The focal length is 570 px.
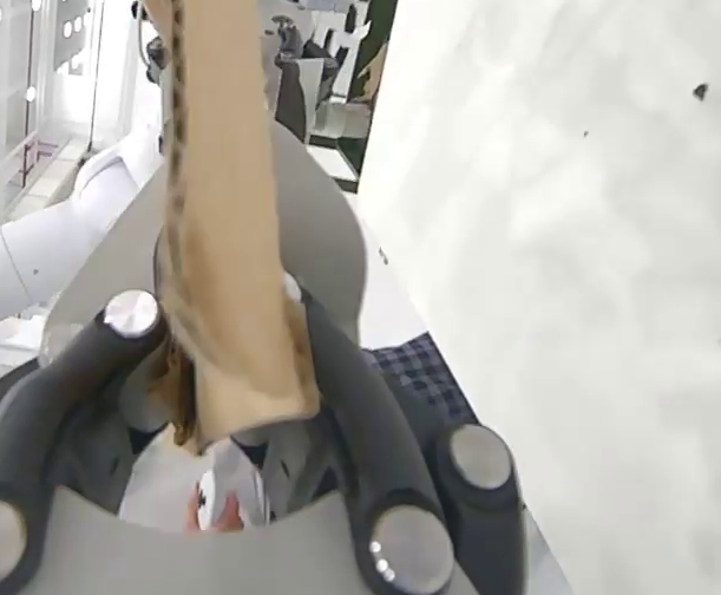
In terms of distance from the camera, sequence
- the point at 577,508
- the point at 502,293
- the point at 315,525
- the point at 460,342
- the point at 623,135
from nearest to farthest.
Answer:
the point at 315,525, the point at 623,135, the point at 577,508, the point at 502,293, the point at 460,342

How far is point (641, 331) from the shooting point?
0.322 m

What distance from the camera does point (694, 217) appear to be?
0.939 ft

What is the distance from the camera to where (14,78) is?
5512 millimetres

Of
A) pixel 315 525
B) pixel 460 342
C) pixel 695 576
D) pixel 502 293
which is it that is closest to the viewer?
pixel 315 525

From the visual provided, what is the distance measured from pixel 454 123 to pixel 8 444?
1.632 feet

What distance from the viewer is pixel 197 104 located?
68 mm

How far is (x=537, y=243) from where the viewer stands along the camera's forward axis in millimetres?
409

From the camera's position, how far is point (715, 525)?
0.280m

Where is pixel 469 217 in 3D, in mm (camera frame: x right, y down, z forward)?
(89, -68, 495)

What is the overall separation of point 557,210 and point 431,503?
1.133 ft

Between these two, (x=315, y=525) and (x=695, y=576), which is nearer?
(x=315, y=525)

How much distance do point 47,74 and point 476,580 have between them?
286.83 inches

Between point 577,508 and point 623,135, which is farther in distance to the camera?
point 577,508

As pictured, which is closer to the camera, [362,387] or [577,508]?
[362,387]

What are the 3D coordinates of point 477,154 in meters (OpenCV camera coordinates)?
(0.097, -0.119, 0.482)

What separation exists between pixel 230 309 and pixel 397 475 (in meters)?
0.028

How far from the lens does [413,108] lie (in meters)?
0.603

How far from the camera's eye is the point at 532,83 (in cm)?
40.5

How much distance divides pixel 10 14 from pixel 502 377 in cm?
690.2

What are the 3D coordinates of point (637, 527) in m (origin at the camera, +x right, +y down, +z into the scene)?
(0.129, 0.106, 0.323)

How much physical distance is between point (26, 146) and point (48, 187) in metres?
0.663

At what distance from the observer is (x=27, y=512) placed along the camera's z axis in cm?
6.2
